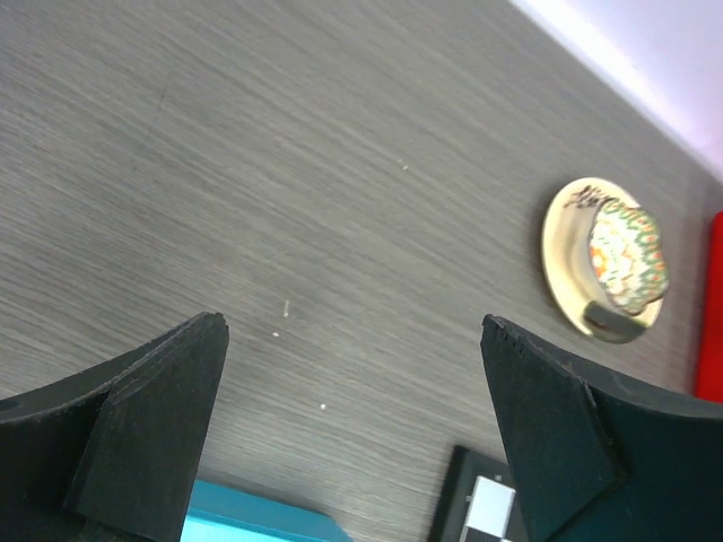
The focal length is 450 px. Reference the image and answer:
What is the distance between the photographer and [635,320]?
0.394 meters

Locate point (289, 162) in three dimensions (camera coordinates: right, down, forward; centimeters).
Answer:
(-5.0, -7.6, 30.5)

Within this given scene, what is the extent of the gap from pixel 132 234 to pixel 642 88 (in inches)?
20.29

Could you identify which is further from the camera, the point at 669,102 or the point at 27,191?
the point at 669,102

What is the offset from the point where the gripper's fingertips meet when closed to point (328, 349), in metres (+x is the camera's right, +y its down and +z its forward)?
(-0.019, 0.032, 0.143)

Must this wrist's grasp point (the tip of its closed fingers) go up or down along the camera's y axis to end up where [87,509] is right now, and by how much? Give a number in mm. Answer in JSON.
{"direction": "down", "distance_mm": 22}

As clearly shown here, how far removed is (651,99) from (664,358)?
0.277 m

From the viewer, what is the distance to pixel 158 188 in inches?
10.51

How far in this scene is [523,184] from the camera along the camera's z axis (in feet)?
1.284

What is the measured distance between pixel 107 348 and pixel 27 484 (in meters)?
0.204

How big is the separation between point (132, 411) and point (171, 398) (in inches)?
0.71

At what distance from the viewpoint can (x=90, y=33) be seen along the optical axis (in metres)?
0.266

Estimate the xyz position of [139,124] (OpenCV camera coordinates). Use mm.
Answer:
(-136, -91, 269)

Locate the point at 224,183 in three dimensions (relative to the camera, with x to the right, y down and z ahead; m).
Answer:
(-0.089, -0.058, 0.284)

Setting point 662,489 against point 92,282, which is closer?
point 662,489

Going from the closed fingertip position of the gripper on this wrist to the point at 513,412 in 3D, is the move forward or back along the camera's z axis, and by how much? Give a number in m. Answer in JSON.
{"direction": "back", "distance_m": 0.029}

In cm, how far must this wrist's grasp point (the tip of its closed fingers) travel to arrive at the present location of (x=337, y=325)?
15.0

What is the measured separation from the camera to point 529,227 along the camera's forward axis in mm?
385

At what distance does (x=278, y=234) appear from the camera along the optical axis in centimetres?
29.2

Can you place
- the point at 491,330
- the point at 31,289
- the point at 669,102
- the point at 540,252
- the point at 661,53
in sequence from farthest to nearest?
the point at 669,102, the point at 661,53, the point at 540,252, the point at 31,289, the point at 491,330

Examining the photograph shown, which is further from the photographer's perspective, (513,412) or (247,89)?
(247,89)

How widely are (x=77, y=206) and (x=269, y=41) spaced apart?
17.2cm

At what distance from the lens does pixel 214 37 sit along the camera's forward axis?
0.297 metres

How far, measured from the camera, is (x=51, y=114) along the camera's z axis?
0.250m

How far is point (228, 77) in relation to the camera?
0.975 feet

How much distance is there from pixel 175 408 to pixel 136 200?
0.627ft

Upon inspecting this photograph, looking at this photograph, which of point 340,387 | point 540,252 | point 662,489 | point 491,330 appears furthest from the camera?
point 540,252
